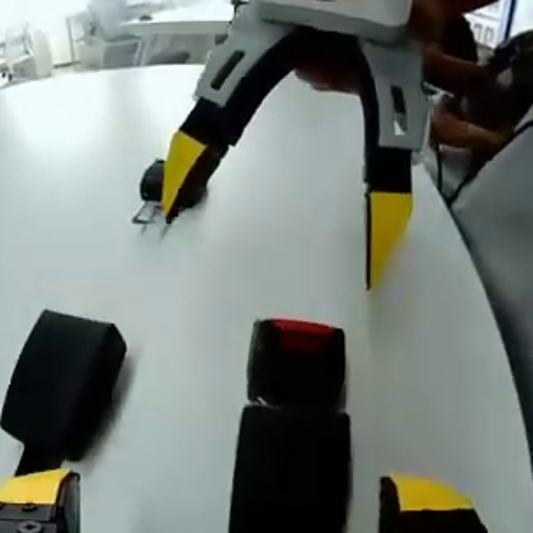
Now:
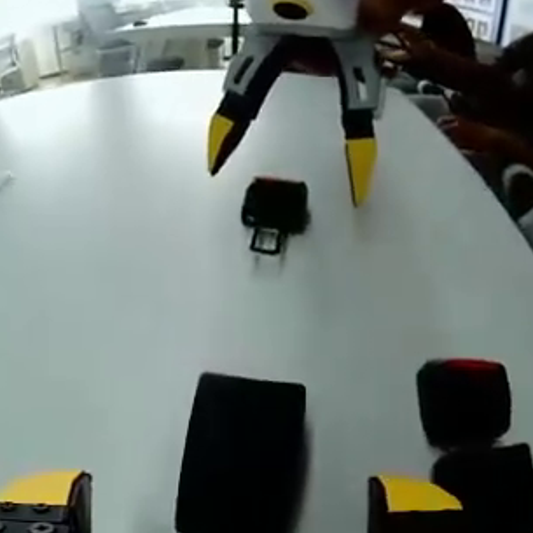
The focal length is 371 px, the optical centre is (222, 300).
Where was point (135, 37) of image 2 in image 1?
[140, 31]
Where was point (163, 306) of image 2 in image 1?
[63, 260]
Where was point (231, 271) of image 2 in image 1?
[125, 235]
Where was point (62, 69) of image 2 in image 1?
[74, 59]
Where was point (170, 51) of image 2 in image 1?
[175, 45]
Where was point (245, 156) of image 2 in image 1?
hidden
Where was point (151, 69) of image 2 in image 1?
[155, 62]
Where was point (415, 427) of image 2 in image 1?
[247, 375]
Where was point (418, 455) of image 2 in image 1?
[244, 402]
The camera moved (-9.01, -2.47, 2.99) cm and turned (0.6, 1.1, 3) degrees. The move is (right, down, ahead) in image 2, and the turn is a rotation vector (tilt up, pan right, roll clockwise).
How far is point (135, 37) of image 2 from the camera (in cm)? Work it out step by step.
In image 1: (140, 31)
Lens distortion: too large to triangulate
Depth ≈ 169.9 cm
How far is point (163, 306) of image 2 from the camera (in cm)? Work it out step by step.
In image 1: (63, 260)
Lens distortion: too large to triangulate
Depth ≈ 22.9 cm
